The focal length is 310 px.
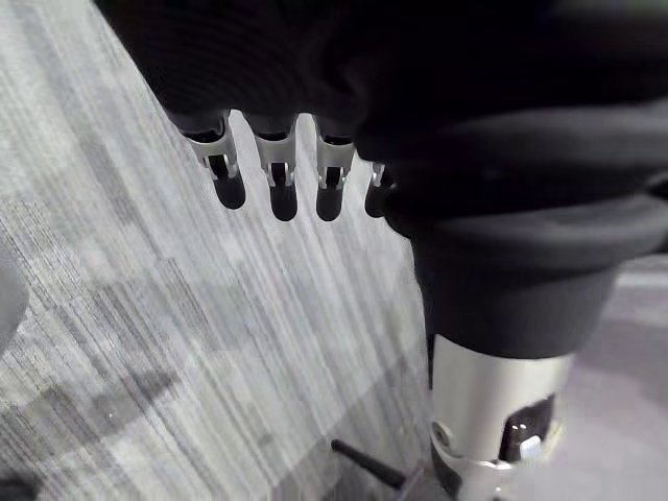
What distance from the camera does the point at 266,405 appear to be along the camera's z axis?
0.684 m

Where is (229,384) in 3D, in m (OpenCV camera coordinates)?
(-0.229, 0.249, 0.633)

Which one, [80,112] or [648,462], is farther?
[648,462]

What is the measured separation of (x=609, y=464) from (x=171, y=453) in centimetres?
113.3

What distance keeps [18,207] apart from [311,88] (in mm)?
586

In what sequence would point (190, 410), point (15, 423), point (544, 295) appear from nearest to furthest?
point (544, 295) → point (15, 423) → point (190, 410)

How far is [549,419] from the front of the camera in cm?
8.3

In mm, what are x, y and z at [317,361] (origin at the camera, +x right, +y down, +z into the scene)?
(-62, 247, 770)

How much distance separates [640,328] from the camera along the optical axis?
1231 millimetres

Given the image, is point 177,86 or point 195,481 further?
point 195,481

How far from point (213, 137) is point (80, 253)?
50.7 centimetres

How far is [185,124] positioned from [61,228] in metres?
0.519

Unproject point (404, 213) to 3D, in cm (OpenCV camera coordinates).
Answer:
(1.3, -1.0, 6.7)

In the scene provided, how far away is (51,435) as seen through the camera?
46.2 centimetres

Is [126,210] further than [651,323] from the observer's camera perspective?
No

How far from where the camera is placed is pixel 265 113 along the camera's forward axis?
0.271 ft

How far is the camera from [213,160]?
133 millimetres

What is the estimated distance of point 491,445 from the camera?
0.083m

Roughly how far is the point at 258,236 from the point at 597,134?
2.161 feet

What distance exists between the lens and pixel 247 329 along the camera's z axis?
658 mm

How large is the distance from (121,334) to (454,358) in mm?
593

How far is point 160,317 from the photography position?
0.549m

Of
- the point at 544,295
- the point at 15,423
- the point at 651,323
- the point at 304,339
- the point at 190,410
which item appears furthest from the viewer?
the point at 651,323
